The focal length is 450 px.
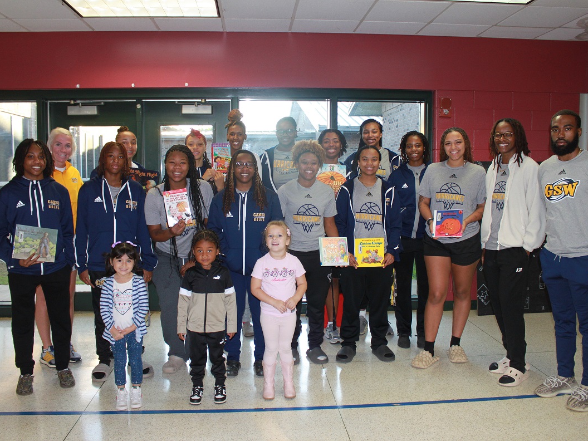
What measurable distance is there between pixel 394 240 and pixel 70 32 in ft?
13.4

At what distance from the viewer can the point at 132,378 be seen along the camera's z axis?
291 cm

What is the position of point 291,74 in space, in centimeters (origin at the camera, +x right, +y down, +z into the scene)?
(-3, -161, 491)

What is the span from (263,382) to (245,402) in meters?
0.33

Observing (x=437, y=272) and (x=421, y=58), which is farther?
(x=421, y=58)

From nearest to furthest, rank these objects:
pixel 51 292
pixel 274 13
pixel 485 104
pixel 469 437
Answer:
pixel 469 437 < pixel 51 292 < pixel 274 13 < pixel 485 104

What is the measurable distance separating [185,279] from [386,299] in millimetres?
1622

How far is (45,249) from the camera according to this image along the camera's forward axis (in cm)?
297

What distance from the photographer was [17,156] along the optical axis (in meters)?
3.04

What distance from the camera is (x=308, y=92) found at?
4977 mm

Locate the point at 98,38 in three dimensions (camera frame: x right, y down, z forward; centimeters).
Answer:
(-211, -197, 481)

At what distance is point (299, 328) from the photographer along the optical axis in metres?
3.52

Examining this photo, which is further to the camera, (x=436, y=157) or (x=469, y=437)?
(x=436, y=157)

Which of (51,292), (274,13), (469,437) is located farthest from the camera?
(274,13)

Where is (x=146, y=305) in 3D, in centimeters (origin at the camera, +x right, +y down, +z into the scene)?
(-96, 56, 291)

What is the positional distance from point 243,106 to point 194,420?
3457 mm

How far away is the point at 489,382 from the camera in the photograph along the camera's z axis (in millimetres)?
3226

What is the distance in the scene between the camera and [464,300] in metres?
3.51

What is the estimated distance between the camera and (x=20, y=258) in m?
2.92

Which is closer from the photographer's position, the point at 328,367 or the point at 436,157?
the point at 328,367

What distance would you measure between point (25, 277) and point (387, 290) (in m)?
2.61

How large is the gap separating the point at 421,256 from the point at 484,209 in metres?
0.81

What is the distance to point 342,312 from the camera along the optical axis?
12.5ft
